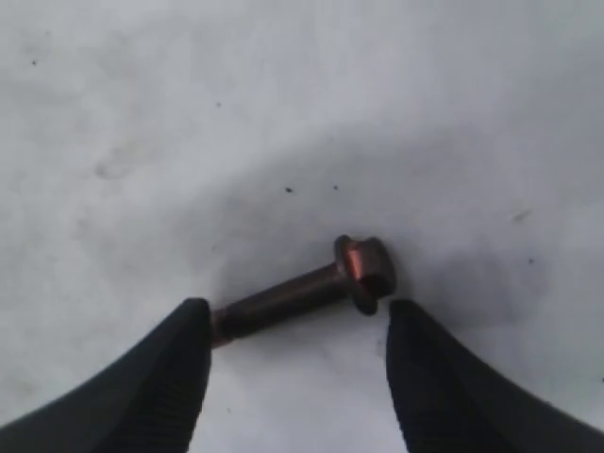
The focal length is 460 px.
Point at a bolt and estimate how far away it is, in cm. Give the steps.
Position in the image: (361, 276)
Endpoints: (241, 299), (394, 267)
Apparent size = √((394 − 241)² + (299 − 267)²) = 156 px
True size ≈ 4.3 cm
Distance = focal length × true size ÷ apparent size = 460 × 4.3 ÷ 156 = 12.7 cm
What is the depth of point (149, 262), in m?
0.132
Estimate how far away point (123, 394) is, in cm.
7.4
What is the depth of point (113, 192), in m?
0.127
